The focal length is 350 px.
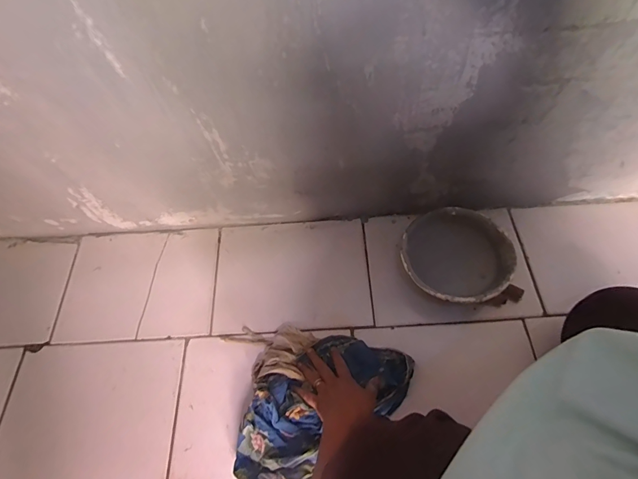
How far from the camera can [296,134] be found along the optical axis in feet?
1.907

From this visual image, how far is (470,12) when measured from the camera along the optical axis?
0.419 m

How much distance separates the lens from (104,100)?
50.4 cm

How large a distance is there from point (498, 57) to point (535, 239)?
1.363 ft

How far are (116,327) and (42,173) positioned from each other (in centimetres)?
31.6

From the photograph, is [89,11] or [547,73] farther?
[547,73]

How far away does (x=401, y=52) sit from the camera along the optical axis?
46.3 centimetres

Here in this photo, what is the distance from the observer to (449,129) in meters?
0.581

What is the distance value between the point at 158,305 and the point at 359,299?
0.410 metres

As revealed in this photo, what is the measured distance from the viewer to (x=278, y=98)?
0.516 meters

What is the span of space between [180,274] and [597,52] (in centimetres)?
78.8

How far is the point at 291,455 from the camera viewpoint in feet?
1.785

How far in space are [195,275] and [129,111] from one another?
346 mm

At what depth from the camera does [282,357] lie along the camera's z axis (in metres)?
0.633

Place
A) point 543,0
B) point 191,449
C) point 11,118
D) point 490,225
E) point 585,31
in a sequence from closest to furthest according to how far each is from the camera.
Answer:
point 543,0, point 585,31, point 11,118, point 191,449, point 490,225

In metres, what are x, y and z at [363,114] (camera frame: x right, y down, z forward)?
(0.069, -0.193, 0.546)

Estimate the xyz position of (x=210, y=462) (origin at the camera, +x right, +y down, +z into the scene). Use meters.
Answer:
(-0.179, 0.368, 0.584)

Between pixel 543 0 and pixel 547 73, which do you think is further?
pixel 547 73

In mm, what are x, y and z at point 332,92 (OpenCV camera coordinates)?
(19, -211, 511)

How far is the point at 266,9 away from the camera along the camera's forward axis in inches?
15.87

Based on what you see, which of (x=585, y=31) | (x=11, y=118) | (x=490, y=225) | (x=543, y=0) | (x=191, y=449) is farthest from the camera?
(x=490, y=225)

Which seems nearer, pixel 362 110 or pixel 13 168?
pixel 362 110

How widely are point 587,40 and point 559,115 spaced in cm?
12.3
